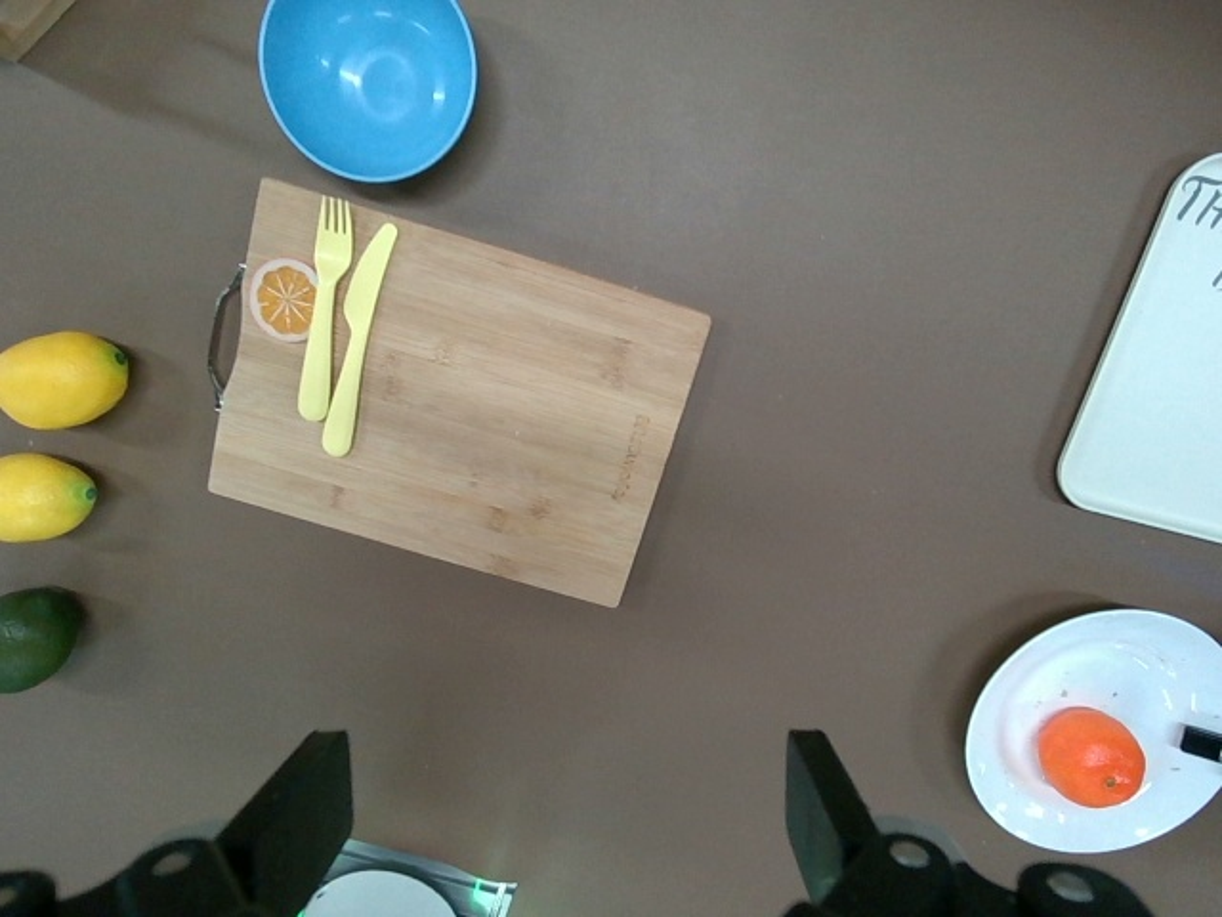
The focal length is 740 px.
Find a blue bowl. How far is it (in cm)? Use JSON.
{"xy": [367, 77], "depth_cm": 49.9}
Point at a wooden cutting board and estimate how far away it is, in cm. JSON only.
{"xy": [527, 383], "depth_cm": 54.5}
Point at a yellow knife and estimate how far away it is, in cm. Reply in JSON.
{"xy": [367, 277], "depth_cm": 52.3}
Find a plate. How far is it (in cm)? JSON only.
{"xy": [1142, 667], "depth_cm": 61.0}
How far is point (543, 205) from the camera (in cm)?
52.8
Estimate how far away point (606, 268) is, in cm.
53.7
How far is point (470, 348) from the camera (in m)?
0.539
